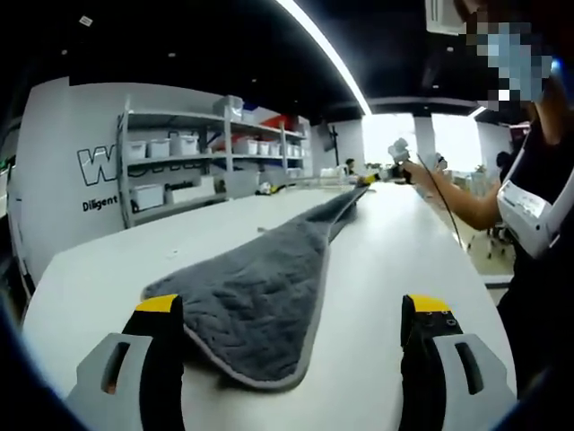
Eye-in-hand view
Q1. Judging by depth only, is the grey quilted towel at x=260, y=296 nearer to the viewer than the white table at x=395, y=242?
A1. yes

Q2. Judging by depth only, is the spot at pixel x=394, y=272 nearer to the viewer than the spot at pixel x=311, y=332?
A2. no

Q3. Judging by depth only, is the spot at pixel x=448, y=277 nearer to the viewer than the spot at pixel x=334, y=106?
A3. yes

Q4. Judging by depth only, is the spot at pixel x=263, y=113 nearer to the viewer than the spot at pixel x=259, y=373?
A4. no

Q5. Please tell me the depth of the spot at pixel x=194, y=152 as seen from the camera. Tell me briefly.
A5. Looks like 208.4 centimetres.

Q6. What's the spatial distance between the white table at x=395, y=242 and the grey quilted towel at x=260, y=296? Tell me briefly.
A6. It's about 28.6 centimetres.

